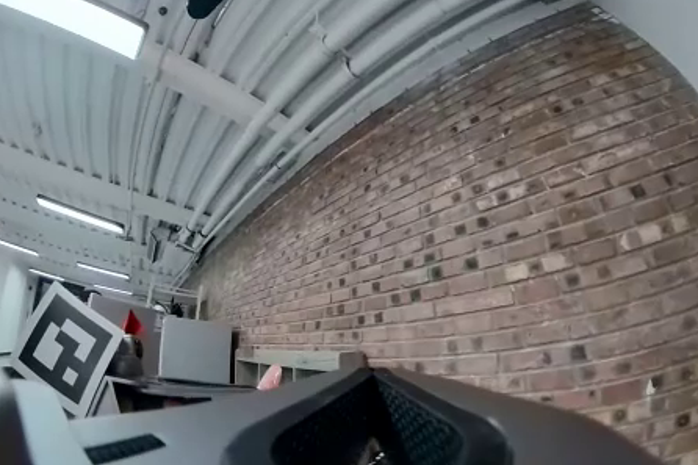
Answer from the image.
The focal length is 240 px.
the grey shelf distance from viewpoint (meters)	1.173
